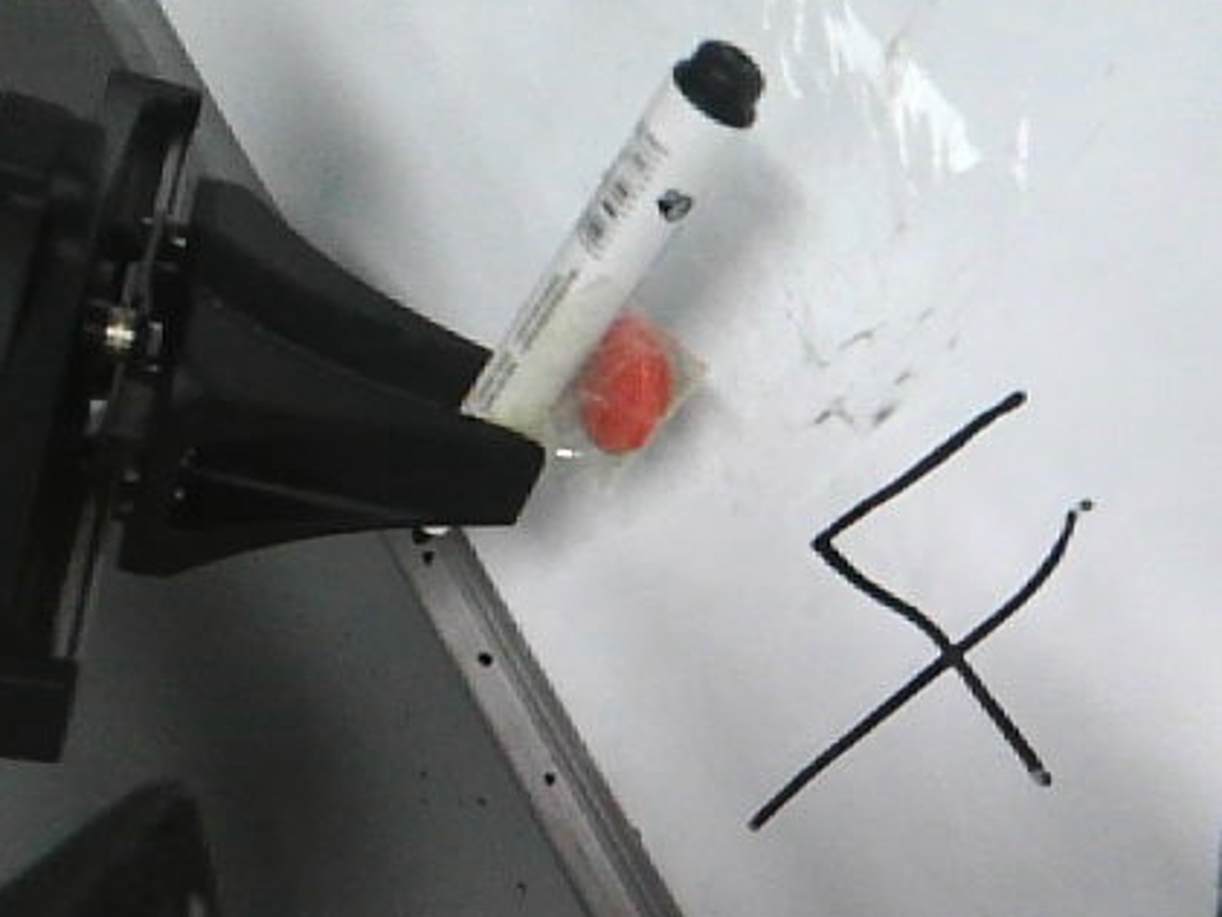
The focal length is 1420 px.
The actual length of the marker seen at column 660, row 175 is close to 8 centimetres.
